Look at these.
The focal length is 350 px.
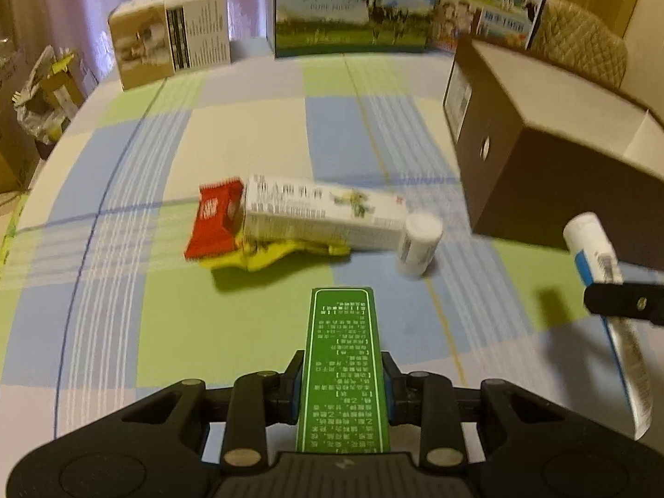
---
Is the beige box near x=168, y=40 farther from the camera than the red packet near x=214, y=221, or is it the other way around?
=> The beige box is further.
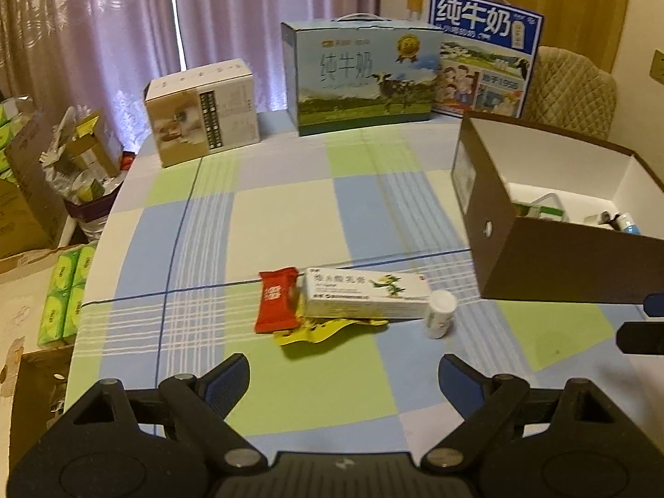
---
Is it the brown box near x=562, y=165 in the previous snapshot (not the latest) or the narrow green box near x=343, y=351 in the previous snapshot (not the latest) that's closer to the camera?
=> The narrow green box, I think.
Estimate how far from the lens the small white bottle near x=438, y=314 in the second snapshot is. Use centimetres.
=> 30.1 cm or so.
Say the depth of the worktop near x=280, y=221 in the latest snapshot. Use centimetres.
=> Close to 44.1 cm.
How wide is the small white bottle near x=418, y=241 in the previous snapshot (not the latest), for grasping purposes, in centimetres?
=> It measures about 2.4 cm.
